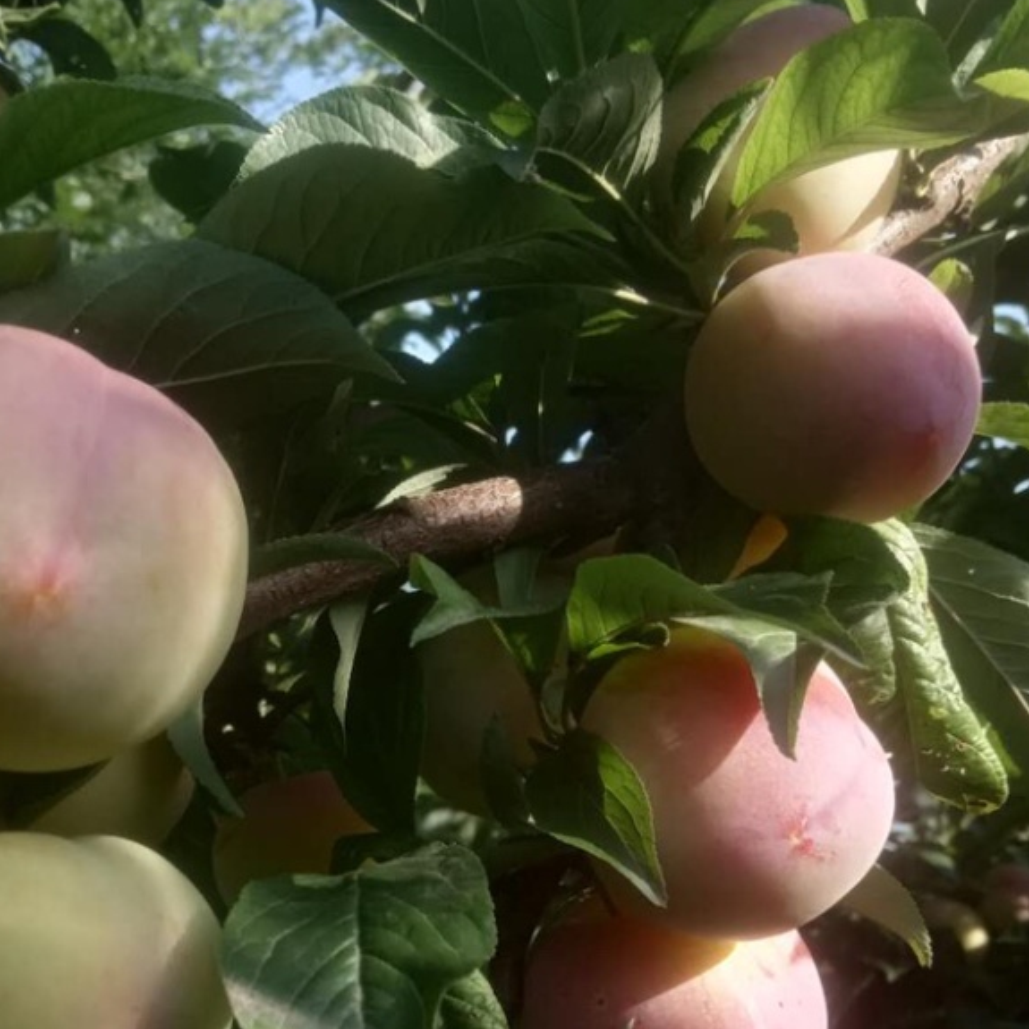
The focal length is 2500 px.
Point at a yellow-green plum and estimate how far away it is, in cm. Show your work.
Pixel: (54, 555)
Edges: (8, 324), (88, 761)
Apparent size = sqrt((88 - 8)^2 + (761 - 324)^2) = 444 px
Real size ≈ 5.1 cm
Distance = focal length * real size / apparent size = 2500 * 5.1 / 444 = 28.7 cm
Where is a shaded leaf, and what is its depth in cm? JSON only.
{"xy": [357, 988], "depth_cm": 29.1}
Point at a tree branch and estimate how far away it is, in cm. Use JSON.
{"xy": [663, 444], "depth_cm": 39.7}
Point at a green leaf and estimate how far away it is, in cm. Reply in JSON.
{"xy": [195, 317], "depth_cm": 32.9}
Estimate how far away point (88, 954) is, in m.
0.298
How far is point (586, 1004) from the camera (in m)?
0.381
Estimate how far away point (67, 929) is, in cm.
29.7
